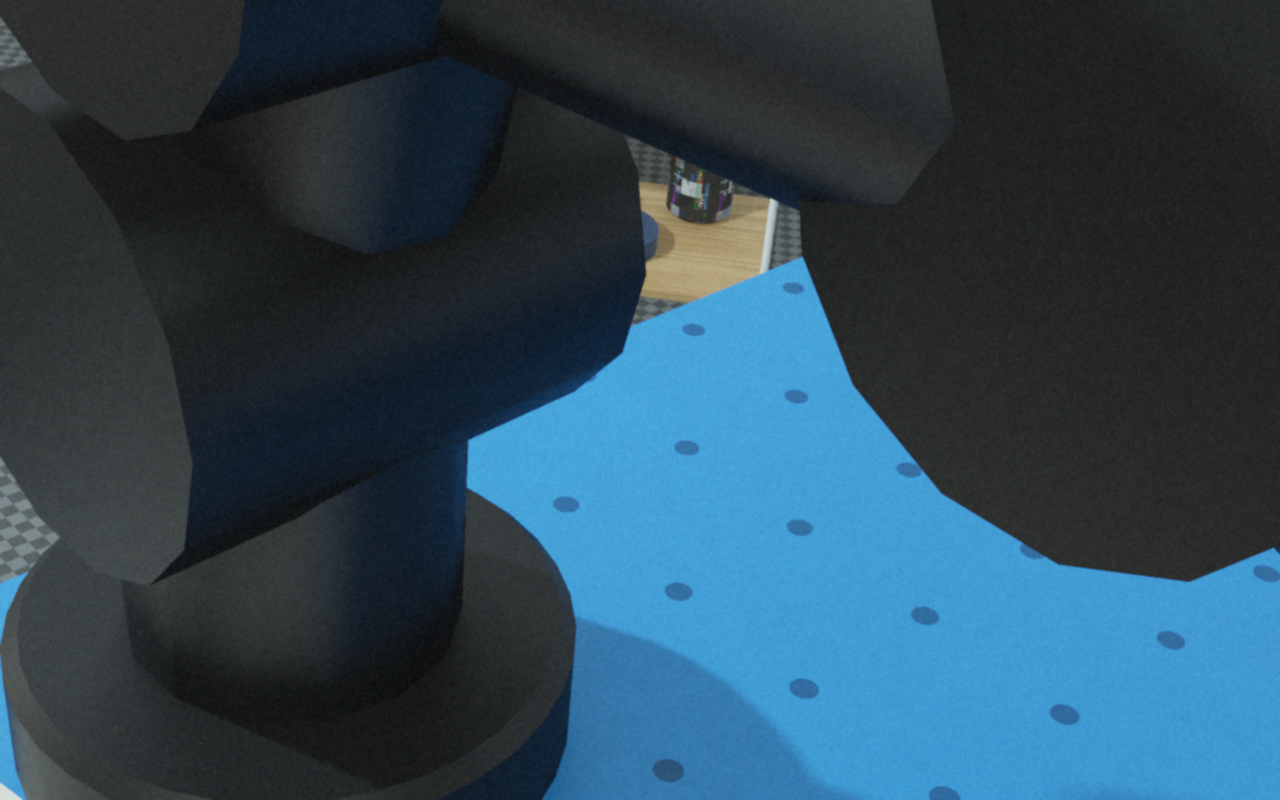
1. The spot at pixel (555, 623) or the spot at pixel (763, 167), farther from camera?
I think the spot at pixel (555, 623).
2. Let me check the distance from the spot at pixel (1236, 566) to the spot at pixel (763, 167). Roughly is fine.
Close to 0.30 m.
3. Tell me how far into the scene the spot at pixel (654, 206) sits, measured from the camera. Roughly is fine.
Maybe 2.25 m.
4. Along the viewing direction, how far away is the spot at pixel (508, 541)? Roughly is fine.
It's about 0.46 m away.
